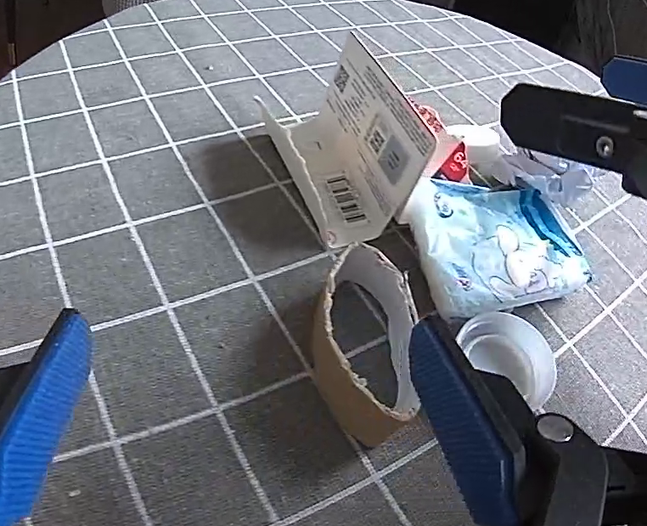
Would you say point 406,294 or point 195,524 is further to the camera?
point 406,294

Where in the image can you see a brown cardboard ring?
(367, 359)

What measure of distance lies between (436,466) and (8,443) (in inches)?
4.90

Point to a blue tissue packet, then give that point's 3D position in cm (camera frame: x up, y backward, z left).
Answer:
(503, 253), at (0.2, -19.5, -7.0)

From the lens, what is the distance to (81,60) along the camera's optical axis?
25.3 centimetres

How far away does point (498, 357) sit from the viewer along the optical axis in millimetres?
181

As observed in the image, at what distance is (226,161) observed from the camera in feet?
0.731

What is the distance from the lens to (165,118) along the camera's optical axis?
23.5cm

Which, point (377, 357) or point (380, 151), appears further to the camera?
point (380, 151)

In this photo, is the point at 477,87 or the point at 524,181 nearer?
the point at 524,181

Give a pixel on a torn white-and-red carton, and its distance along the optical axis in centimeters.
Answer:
(367,164), 21.0 centimeters

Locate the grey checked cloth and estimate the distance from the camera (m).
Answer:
(82,147), 0.211 m

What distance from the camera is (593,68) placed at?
4.779 feet

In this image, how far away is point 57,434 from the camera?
3.42 inches

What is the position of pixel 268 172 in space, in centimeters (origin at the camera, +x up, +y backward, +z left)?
(3.9, -22.3, 2.4)

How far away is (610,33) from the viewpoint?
1.351 m

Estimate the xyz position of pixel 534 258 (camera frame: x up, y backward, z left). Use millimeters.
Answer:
(-1, -197, -84)

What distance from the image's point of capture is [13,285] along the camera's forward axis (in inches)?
6.33

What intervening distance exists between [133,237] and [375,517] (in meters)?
0.130

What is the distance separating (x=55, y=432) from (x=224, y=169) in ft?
0.498

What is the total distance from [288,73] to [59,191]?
0.480 feet
